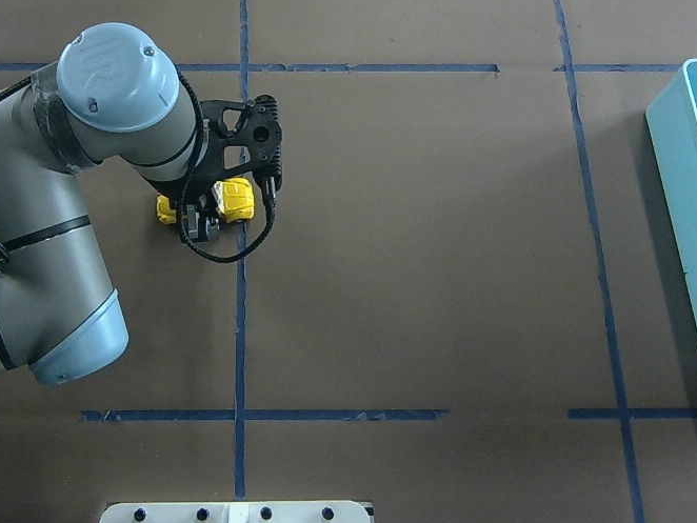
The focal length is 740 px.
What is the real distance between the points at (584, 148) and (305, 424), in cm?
44.9
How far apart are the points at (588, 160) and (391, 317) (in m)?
0.301
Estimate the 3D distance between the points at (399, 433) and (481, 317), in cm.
15.1
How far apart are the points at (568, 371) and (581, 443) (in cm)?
7.0
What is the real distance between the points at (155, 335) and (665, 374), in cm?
54.0
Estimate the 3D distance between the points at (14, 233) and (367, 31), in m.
0.544
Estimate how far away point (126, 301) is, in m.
0.796
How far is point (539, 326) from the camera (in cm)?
79.1
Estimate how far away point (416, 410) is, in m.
0.759
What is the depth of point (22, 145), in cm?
52.9
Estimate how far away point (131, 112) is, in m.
0.509
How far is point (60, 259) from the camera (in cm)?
53.2
